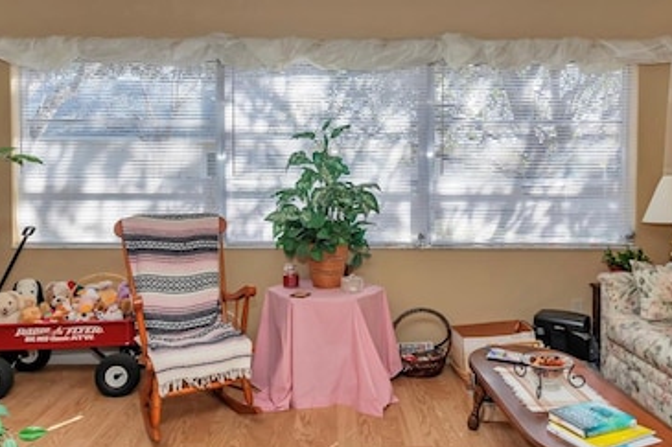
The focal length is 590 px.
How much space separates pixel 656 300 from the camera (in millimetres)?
3271

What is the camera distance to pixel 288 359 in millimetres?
3338

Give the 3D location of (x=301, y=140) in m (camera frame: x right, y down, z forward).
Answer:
(-0.24, -0.57, 4.00)

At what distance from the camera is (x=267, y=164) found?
4.03 metres

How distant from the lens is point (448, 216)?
407 centimetres

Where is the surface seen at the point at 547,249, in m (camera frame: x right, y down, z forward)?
(1.46, 0.17, 4.08)

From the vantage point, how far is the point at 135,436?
305 cm

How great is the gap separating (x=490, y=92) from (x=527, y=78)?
0.88ft

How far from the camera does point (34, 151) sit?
4019mm

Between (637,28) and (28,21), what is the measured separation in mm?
4111

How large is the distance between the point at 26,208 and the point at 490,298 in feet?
10.6

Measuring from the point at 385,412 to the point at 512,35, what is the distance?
8.41 feet

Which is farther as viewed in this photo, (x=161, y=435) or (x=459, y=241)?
(x=459, y=241)

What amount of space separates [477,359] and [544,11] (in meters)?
2.40

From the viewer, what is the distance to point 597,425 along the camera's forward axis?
2.17 m

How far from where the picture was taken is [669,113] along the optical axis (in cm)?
388

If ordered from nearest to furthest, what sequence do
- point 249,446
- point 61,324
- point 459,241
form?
point 249,446 < point 61,324 < point 459,241

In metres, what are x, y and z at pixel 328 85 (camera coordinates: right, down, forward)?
(-0.05, -0.94, 3.96)

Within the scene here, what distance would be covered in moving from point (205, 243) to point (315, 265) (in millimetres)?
672

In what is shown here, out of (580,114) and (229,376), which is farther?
(580,114)

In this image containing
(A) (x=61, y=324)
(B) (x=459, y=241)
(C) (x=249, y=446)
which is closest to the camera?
(C) (x=249, y=446)

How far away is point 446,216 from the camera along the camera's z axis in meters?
4.07

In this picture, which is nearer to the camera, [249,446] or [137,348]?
[249,446]
